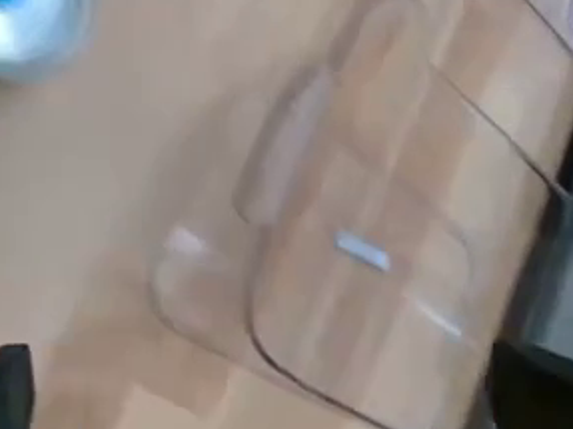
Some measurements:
> Give me the range from the camera to the surface at column 200, row 114.
About 0.351 metres.
> Estimate the distance from the camera to the surface at column 516, row 180.
About 0.506 metres.
> Which is further off, the surface at column 108, row 250 or the surface at column 490, row 64?
The surface at column 490, row 64.
> I need to know which of the surface at column 404, row 298 and the surface at column 58, row 406 is farther from the camera.
The surface at column 404, row 298.
> Say the depth of the surface at column 504, row 28.
About 0.506 metres.
> what's the real distance the surface at column 108, row 250 to the surface at column 504, row 28
About 0.344 metres.
